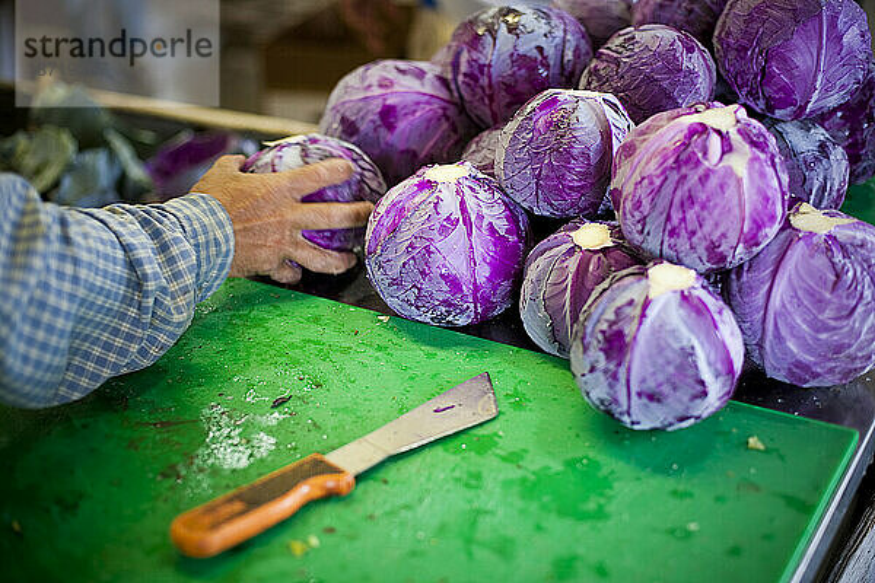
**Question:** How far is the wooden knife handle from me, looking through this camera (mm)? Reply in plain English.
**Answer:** 899mm from the camera.

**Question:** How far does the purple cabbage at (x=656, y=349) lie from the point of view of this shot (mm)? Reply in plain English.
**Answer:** 939mm from the camera.

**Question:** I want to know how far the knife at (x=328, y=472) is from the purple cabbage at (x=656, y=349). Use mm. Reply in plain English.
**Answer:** ~278mm

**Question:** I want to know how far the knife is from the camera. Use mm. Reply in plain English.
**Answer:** Its depth is about 946mm.

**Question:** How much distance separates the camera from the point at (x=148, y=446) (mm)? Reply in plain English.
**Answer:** Roughly 999mm.

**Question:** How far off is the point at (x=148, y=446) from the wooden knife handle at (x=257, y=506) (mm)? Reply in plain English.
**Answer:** 150mm

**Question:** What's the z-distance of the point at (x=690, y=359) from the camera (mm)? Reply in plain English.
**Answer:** Estimated at 938mm.

